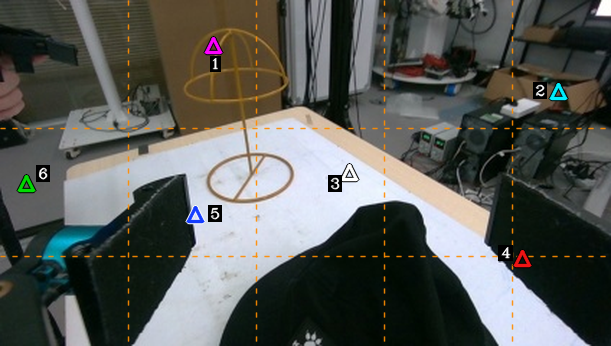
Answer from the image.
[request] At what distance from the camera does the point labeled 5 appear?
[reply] 1.6 ft from the camera.
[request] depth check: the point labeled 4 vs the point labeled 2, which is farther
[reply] The point labeled 2, it's more distant.
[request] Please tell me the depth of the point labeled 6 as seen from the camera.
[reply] The camera is 5.6 ft from the point labeled 6.
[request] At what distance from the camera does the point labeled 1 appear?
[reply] Depth: 6.4 ft.
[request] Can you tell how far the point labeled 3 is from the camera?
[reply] The depth is 2.0 ft.
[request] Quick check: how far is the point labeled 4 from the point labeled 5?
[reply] 1.6 ft
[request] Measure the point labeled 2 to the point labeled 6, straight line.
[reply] Somewhere around 10.7 ft.
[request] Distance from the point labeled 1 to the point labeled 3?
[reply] About 5.6 ft.
